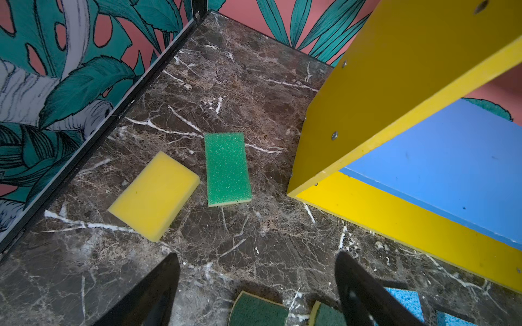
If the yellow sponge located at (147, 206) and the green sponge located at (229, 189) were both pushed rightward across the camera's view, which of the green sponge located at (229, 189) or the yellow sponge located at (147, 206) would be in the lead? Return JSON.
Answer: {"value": "the green sponge"}
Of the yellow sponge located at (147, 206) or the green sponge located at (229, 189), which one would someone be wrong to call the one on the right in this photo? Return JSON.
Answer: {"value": "the yellow sponge"}
